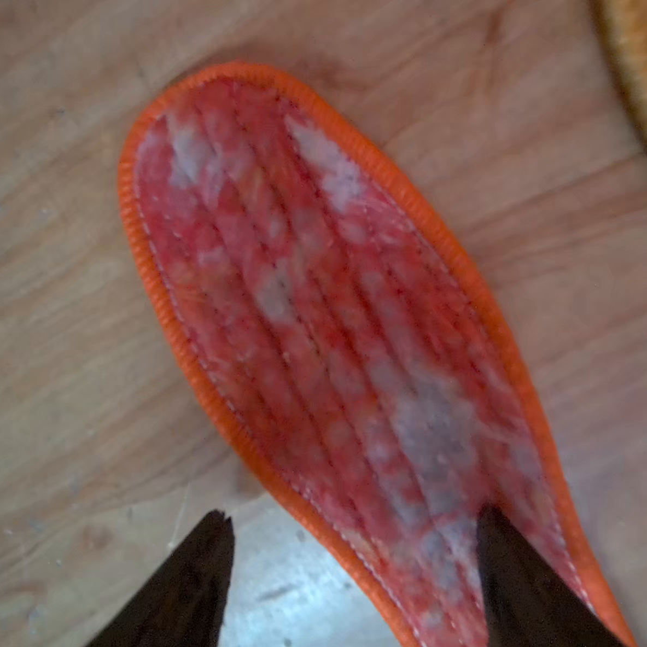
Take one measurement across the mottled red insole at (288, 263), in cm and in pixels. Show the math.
Actual span ≈ 12.9 cm
Endpoints: (177, 97), (474, 542)
Span in the image = √((474 - 177)² + (542 - 97)²) = 535 px
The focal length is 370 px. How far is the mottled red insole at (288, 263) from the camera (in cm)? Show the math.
Distance = focal length · actual span / span in the image = 370 · 12.9 / 535 = 8.9 cm
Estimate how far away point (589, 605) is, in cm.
9.6
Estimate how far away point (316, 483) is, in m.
0.098
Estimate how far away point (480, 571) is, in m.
0.096
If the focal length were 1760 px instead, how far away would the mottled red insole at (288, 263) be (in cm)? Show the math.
Distance = focal length · actual span / span in the image = 1760 · 12.9 / 535 = 42.4 cm
